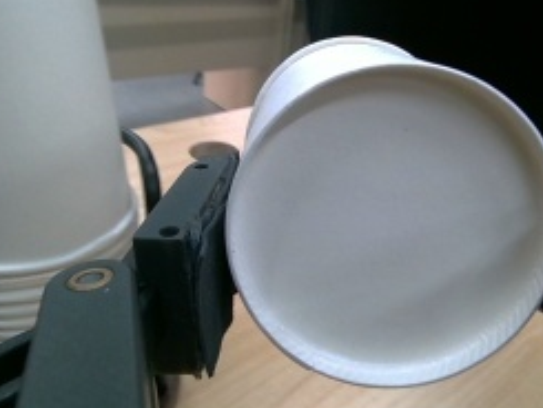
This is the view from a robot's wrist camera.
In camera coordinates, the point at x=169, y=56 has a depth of 1.673 meters.
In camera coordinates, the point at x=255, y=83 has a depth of 2.062 meters.
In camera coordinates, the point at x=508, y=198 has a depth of 0.085 meters.
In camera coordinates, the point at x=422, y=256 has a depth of 0.089 meters.
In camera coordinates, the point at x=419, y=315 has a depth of 0.090 meters.
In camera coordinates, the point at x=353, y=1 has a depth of 1.330 meters.
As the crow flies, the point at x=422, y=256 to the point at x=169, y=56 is 1.707 meters.
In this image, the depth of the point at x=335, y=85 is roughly 0.082 meters.
